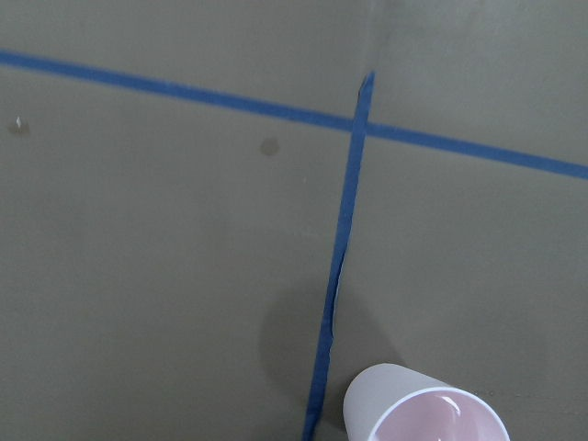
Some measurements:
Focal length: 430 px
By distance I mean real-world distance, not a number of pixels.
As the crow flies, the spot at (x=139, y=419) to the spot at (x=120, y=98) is 20.2 cm.
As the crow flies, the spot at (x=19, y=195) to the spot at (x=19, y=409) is 13.0 cm.
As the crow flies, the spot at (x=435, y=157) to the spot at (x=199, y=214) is 16.3 cm.
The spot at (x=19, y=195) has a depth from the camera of 26.3 cm.
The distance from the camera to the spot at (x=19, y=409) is 25.7 cm.
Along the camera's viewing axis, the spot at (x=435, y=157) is 29.3 cm out.
